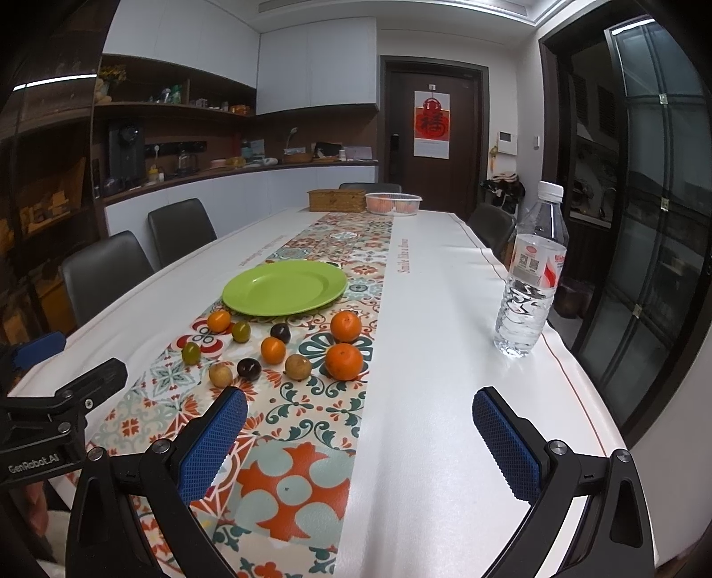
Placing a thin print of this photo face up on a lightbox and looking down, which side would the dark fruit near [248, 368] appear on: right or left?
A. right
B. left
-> B
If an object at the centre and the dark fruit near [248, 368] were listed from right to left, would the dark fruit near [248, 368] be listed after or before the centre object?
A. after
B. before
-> A
